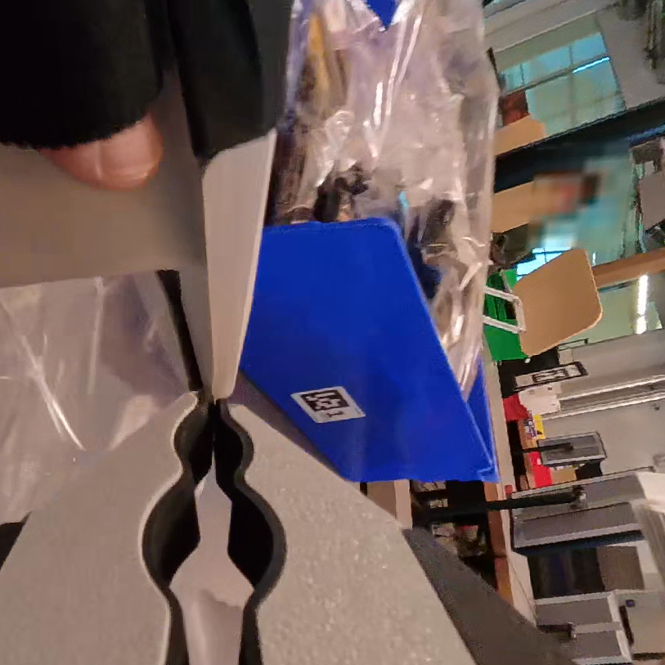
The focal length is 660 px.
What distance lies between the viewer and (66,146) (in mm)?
93

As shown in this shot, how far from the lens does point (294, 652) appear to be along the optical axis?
70 mm

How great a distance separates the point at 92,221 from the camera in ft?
0.363

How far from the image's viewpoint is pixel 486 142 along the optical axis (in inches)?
14.66

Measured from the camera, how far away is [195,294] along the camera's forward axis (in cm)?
13.3

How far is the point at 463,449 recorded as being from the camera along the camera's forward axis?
41.7 cm

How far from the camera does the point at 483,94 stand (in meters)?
0.376

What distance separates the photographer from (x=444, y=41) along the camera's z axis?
374 mm
